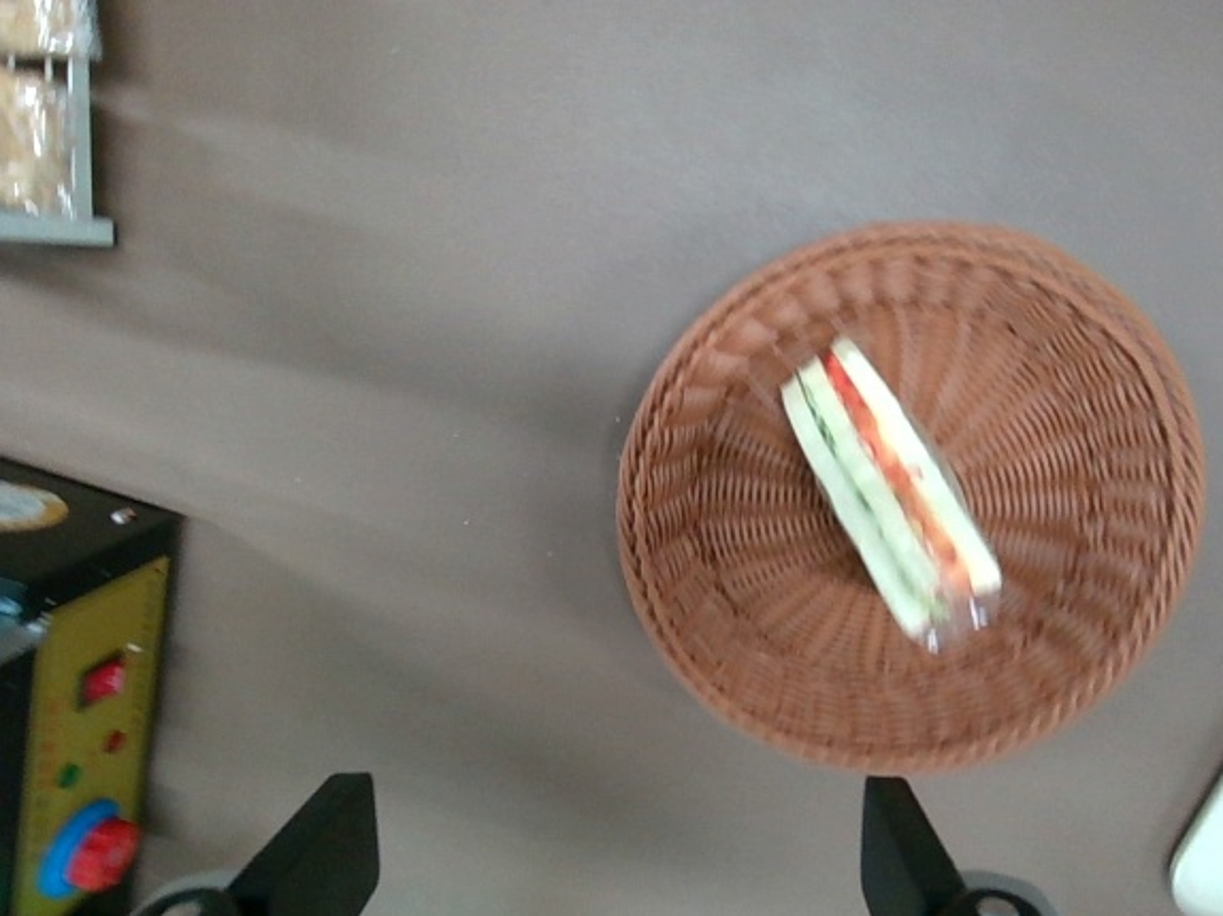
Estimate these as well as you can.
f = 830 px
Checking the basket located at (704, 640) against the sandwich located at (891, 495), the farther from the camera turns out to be the basket.
